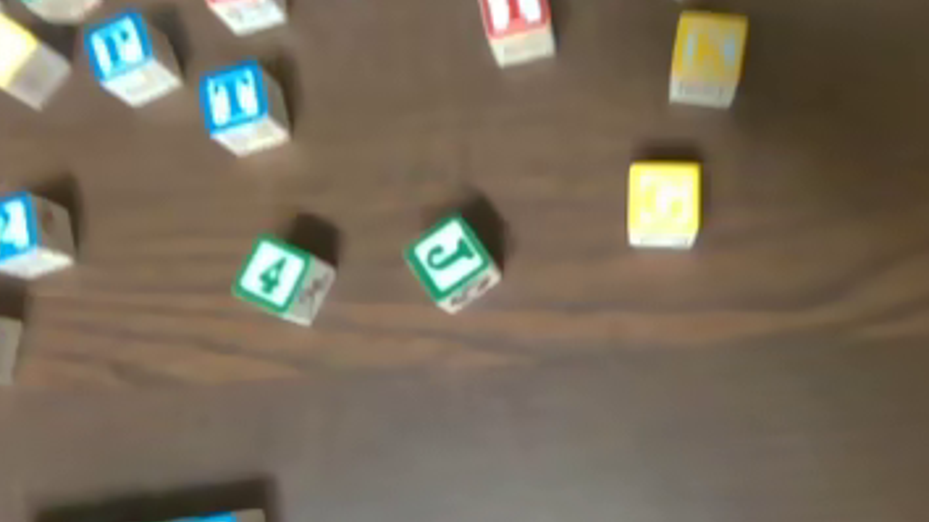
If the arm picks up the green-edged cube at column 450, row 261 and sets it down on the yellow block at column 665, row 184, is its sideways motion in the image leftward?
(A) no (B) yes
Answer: (A)
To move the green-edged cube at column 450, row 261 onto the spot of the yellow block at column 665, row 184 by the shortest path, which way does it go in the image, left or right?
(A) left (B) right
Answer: (B)
